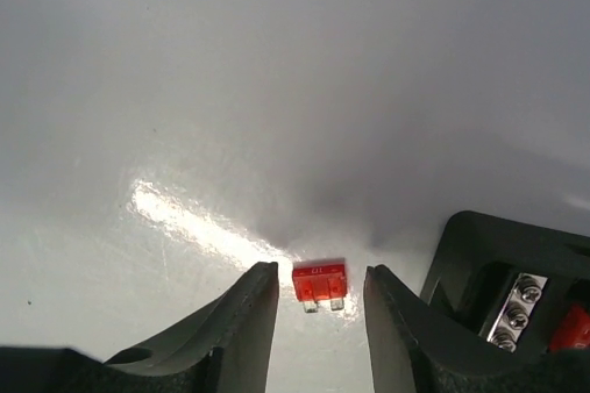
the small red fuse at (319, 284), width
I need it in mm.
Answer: 18 mm
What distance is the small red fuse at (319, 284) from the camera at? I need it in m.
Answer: 0.164 m
